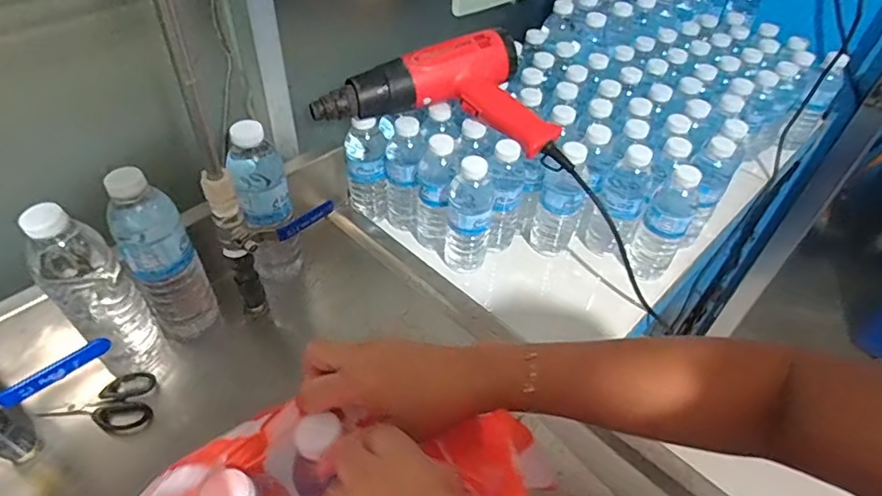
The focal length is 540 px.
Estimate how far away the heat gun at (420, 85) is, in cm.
67.8
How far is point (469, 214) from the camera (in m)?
0.66
